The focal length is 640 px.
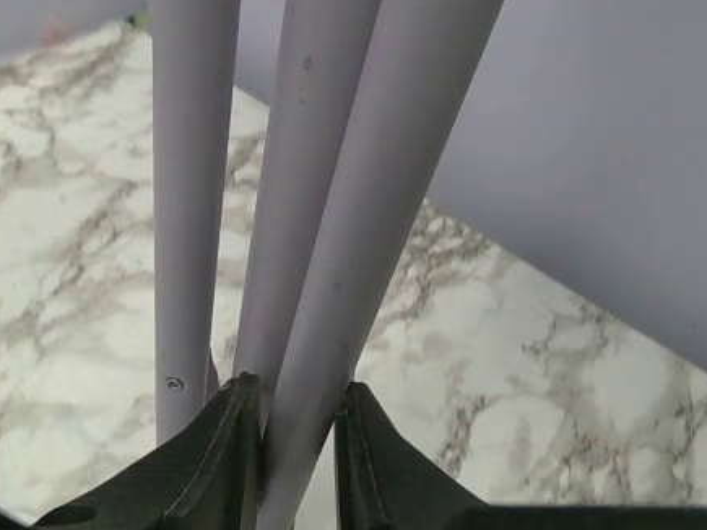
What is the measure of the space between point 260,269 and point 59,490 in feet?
0.883

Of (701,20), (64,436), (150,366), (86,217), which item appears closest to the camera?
(64,436)

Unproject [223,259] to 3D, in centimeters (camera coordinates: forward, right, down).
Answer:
(46.9, -9.6, -0.4)

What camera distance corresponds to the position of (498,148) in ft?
1.797

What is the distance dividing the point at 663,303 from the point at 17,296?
0.491m

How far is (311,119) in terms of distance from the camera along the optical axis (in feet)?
0.349

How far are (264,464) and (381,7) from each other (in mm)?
98

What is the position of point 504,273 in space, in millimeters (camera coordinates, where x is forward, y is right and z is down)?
(531, 124, 8)

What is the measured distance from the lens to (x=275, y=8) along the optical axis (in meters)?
0.602

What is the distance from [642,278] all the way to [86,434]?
0.438 meters

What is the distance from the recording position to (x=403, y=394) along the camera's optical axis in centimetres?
42.3

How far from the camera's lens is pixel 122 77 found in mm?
595

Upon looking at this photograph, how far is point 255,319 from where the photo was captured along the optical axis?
0.136 meters

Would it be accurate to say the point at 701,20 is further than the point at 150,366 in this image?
Yes

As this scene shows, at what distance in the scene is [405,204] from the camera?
0.101 m

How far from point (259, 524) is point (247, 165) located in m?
0.431

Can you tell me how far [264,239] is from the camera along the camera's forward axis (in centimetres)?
12.5

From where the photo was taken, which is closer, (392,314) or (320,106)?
(320,106)

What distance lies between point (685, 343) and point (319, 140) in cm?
52.3

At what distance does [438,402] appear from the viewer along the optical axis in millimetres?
425

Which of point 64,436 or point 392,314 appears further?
point 392,314

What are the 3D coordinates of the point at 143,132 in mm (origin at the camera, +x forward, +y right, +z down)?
(548, -180, -113)

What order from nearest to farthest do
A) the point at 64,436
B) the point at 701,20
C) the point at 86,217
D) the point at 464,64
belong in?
the point at 464,64, the point at 64,436, the point at 701,20, the point at 86,217
